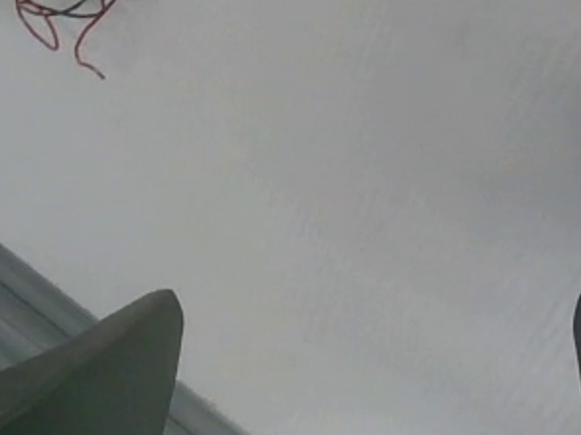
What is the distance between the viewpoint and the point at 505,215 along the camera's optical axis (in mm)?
275

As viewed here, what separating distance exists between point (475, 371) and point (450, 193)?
0.071 m

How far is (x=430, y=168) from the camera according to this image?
28.6 cm

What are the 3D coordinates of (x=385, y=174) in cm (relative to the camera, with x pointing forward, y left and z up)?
(29.6, -3.7, 1.7)

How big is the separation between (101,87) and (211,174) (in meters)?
0.068

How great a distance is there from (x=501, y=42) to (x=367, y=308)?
117mm

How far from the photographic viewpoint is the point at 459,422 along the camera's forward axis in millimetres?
299

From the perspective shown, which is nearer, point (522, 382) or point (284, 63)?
point (522, 382)

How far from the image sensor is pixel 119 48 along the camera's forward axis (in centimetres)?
34.7

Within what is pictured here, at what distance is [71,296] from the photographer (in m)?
0.389

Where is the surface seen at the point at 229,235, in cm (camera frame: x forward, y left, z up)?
(33.7, 2.6, -0.7)

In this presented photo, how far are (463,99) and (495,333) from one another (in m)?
0.090

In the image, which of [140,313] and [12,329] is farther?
[12,329]

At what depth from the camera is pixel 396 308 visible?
0.997 feet

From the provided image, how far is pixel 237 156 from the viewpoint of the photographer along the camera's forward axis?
328 millimetres

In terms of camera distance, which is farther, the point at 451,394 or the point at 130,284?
the point at 130,284

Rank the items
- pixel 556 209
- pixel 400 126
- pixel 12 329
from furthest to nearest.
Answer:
1. pixel 12 329
2. pixel 400 126
3. pixel 556 209

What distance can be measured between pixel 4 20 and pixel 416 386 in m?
0.255

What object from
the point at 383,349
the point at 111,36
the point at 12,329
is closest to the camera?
the point at 383,349

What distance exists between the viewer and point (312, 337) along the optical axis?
32.6 centimetres

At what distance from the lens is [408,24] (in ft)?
0.921

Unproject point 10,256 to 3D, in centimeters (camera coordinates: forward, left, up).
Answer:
(40.6, 14.2, -2.0)

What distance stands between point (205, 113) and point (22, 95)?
104mm
